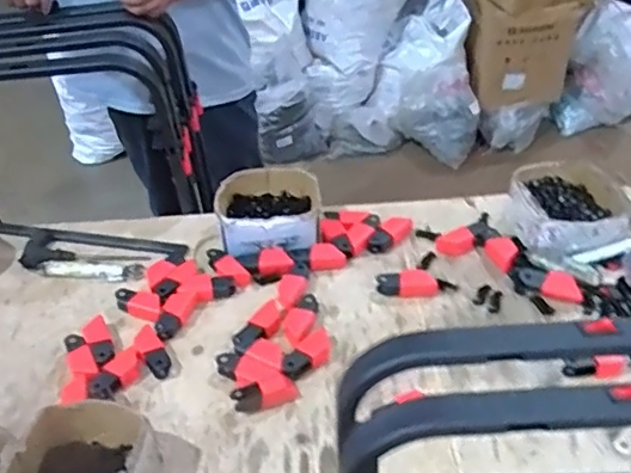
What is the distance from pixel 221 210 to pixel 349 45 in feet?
5.887

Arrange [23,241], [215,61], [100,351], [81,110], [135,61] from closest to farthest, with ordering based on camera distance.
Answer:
[100,351] → [135,61] → [23,241] → [215,61] → [81,110]

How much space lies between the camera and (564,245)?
106.8cm

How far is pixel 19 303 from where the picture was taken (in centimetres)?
108.0

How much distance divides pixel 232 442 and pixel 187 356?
160 mm

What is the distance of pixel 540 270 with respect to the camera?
1040 millimetres

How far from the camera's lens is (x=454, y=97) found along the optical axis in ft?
9.153

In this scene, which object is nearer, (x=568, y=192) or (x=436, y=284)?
(x=436, y=284)

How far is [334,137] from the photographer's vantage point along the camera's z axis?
9.249ft

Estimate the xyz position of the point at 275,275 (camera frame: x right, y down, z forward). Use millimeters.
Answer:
(-63, 60, 1066)

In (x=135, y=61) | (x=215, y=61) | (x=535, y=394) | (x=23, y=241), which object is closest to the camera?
(x=535, y=394)

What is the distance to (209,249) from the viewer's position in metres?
1.135

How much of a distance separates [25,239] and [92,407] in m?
0.462

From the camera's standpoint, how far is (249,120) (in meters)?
1.579

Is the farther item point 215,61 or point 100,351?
point 215,61

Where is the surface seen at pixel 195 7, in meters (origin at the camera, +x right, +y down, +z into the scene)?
(-0.247, -0.472, 1.387)

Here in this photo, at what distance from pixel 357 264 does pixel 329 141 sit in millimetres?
1850

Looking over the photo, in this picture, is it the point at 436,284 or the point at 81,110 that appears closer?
the point at 436,284

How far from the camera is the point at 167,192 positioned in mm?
1701

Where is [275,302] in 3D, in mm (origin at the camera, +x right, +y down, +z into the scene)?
(-60, 98, 1025)

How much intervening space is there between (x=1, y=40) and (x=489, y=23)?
6.826 ft

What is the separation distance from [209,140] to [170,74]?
37.4 centimetres

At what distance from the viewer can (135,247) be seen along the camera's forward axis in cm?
115.2
